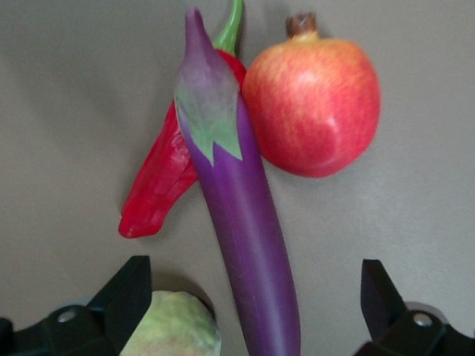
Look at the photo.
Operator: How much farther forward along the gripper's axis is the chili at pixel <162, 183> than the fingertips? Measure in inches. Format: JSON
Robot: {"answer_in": 1.9}
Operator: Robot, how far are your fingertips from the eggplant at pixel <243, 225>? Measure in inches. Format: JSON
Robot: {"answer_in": 1.3}
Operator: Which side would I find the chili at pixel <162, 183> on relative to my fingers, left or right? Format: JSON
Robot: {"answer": "left"}
